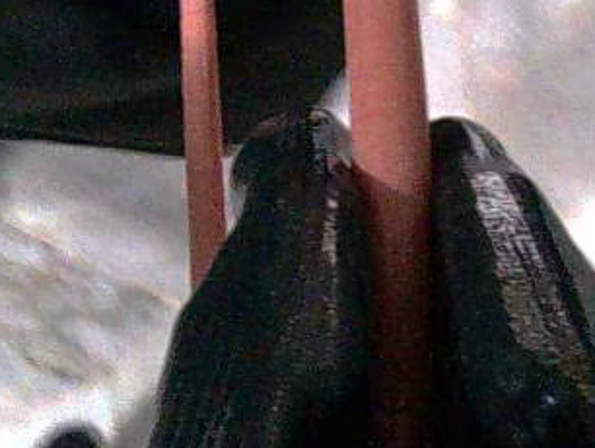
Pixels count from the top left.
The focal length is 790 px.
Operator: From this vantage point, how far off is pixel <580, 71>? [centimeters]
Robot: ~84.5 centimeters
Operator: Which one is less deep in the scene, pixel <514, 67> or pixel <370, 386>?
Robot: pixel <370, 386>
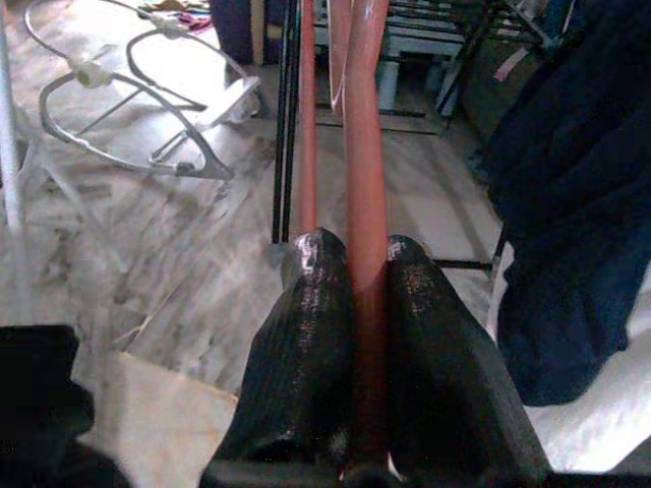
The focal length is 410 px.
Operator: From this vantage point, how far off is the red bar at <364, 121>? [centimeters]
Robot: ~8.8 centimeters
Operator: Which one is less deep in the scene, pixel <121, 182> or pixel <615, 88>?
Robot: pixel <615, 88>
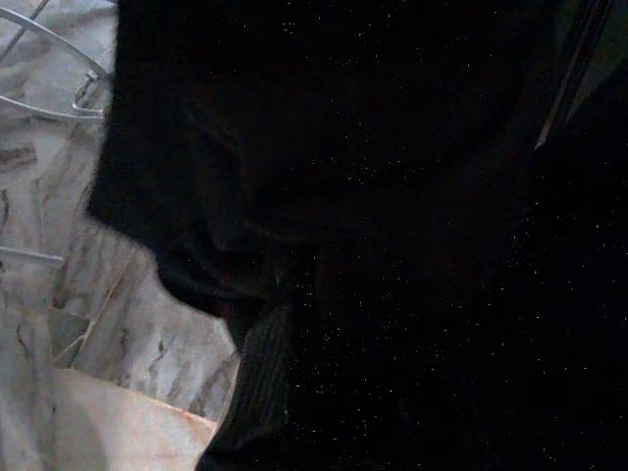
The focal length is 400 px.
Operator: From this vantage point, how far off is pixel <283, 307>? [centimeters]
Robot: ~6.5 centimeters
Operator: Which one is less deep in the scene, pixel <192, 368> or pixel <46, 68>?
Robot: pixel <192, 368>
